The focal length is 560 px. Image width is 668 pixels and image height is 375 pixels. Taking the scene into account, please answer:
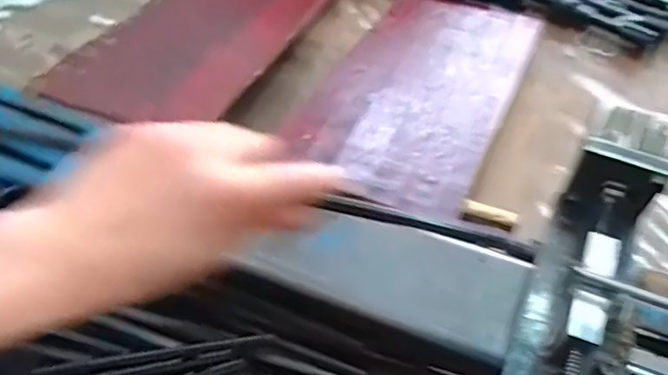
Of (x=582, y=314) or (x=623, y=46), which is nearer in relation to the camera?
(x=582, y=314)

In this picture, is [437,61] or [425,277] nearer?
[425,277]

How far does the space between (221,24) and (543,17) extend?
1.189 feet

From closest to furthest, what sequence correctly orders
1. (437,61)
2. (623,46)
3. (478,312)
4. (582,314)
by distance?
(582,314) < (478,312) < (437,61) < (623,46)

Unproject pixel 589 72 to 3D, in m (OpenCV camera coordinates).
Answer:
(0.277, -0.124, 0.593)

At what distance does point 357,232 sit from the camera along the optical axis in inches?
15.78

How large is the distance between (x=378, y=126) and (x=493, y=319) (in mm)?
190

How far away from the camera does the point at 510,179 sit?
530mm

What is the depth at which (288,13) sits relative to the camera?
24.18 inches

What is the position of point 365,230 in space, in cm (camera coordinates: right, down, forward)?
(2.3, 3.1, 40.2)

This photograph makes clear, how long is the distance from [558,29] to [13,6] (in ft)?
2.094

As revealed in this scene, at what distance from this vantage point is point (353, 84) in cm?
51.1

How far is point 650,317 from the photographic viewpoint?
35.3 cm

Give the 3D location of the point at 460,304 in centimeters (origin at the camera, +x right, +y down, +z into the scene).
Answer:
(8.7, 8.0, 37.6)

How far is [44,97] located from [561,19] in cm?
54.6

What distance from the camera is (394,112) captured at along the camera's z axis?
1.605ft

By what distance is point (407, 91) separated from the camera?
1.684 feet

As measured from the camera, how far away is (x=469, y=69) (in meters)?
0.551

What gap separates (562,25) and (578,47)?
0.040 meters

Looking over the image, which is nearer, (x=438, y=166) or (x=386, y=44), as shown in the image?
(x=438, y=166)

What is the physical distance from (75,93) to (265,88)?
17.7 cm

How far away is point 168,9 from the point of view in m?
0.595

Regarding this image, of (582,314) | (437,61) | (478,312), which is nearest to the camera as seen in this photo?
(582,314)
